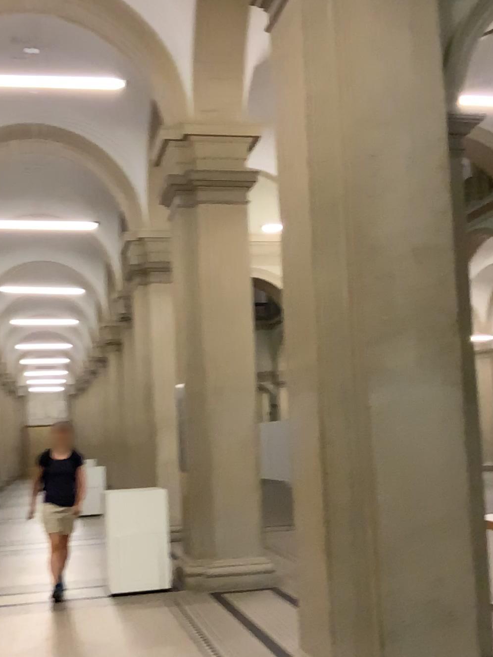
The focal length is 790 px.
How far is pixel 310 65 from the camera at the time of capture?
4.41 meters

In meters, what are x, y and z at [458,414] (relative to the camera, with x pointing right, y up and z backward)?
(1.09, -0.44, -4.10)

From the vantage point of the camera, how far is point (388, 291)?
4.10 metres

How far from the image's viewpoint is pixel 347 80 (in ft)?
14.1

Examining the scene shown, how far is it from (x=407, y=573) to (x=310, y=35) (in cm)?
288

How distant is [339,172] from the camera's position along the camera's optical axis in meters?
4.29

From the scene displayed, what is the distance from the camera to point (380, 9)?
433 centimetres

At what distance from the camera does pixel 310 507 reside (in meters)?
4.20

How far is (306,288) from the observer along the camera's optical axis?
4328 millimetres

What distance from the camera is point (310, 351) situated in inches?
167

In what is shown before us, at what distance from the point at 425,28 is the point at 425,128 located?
0.54 metres

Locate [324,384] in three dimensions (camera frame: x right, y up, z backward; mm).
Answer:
(411, -295, -4164)

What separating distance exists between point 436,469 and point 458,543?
393mm

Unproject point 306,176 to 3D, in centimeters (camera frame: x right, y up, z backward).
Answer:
(33, 83, -445)

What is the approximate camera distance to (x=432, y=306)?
415cm

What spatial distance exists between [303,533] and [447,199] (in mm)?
1959
